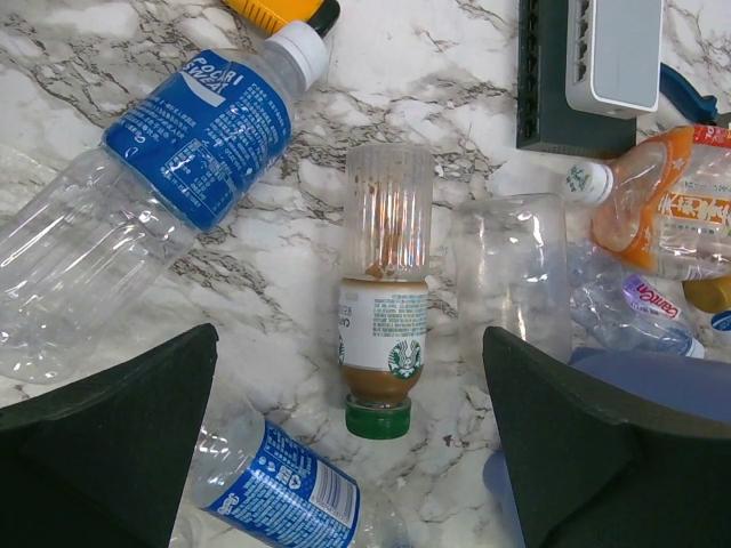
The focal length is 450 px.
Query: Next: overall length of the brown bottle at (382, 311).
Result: 16.8 centimetres
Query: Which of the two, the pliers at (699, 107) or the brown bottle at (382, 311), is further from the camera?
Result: The pliers
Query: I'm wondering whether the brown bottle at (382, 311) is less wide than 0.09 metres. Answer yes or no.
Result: Yes
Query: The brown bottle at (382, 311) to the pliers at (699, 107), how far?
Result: 36.3 centimetres
